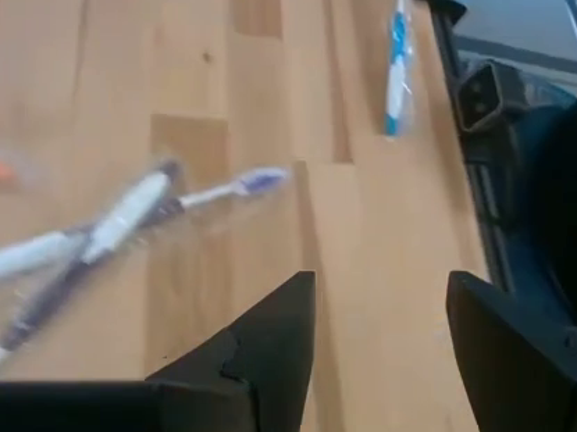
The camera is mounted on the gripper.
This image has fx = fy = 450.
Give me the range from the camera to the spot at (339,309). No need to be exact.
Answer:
About 11 inches
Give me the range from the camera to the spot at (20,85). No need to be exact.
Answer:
About 11 inches
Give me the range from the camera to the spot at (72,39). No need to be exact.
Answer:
About 12 inches
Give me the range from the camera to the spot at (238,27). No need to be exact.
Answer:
About 13 inches
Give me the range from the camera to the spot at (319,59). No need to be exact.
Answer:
About 13 inches
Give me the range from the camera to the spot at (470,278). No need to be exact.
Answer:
About 4 inches
